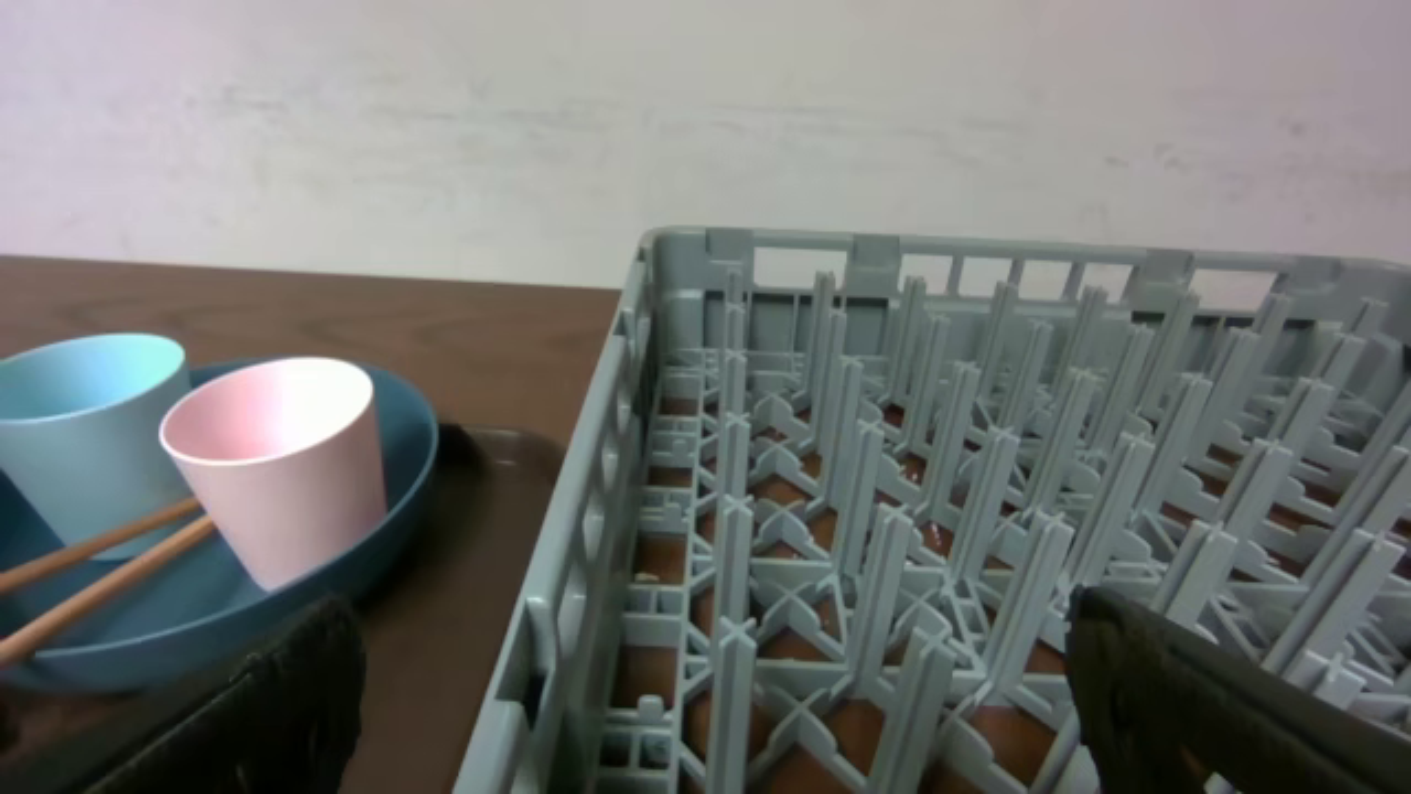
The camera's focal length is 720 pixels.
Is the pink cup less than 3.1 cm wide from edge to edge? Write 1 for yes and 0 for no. 0
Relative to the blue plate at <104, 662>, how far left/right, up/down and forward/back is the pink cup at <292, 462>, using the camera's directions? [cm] 5.1 cm to the right, 6.5 cm up, 2.1 cm forward
